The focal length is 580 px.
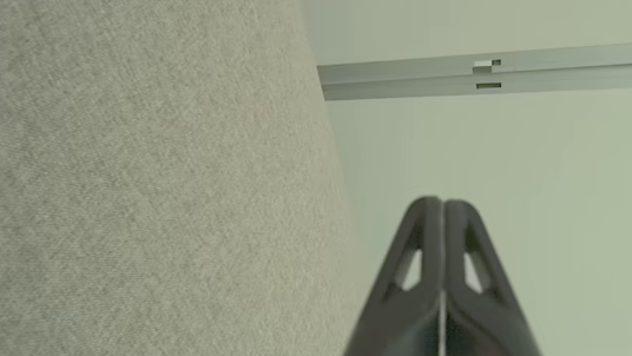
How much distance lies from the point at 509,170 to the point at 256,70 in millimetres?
598

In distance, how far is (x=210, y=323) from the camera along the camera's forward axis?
0.825ft

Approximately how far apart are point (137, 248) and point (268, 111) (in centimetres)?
12.6

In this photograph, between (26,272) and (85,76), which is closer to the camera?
(26,272)

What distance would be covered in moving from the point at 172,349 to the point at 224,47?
13.2 cm

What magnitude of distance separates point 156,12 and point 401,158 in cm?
65.0

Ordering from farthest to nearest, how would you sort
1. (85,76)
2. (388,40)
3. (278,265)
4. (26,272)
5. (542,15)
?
(388,40)
(542,15)
(278,265)
(85,76)
(26,272)

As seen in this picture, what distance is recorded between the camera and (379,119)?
81.3 centimetres

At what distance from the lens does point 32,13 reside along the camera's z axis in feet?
0.564

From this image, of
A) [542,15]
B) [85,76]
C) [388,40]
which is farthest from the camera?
[388,40]

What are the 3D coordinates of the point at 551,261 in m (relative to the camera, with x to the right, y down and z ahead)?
(0.389, 0.139, 0.904)

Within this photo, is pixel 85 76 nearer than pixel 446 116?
Yes

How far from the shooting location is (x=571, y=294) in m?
0.943

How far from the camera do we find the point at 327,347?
386 millimetres

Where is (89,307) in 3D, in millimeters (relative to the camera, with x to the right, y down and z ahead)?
(-68, 40, 189)

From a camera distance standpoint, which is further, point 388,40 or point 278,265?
point 388,40

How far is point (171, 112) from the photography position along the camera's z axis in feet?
0.755

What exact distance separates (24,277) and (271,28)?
20.0 centimetres

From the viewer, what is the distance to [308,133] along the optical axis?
377 mm

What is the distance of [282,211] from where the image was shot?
1.074 ft

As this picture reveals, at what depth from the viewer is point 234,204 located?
27.4 centimetres

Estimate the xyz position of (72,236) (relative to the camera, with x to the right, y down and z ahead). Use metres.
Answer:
(-0.071, 0.017, 0.184)

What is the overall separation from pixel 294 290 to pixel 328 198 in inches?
3.70
